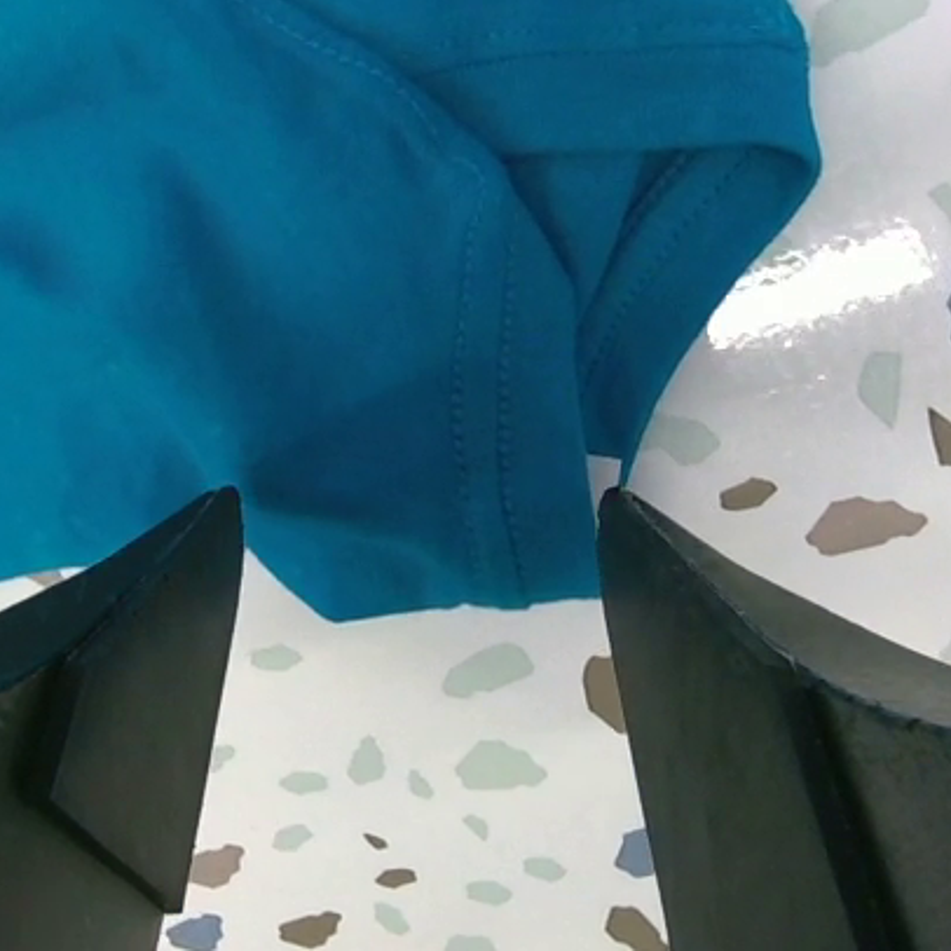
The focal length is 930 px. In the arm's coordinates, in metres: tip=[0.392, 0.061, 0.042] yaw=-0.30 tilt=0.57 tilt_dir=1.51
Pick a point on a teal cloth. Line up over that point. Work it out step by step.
Teal cloth: at (118, 172)
Going straight down, the gripper lands at: (431, 477)
Error right in the picture: about -0.051 m
Error up in the picture: about 0.053 m
Picture right, in the arm's axes = (cos(yaw), sin(yaw)) = (cos(-0.30), sin(-0.30)) = (0.955, -0.296)
Picture up, in the arm's axes = (-sin(yaw), cos(yaw)) = (0.296, 0.955)
Move = error right * picture right + error up * picture up = -0.051 * (0.955, -0.296) + 0.053 * (0.296, 0.955) = (-0.033, 0.066) m
New position = tip + move = (0.392, 0.061) + (-0.033, 0.066) = (0.359, 0.127) m
Distance to move = sqrt((-0.033)^2 + 0.066^2) = 0.074 m
Lined up before the move (within 0.02 m)? 0.074 >= 0.02, so no
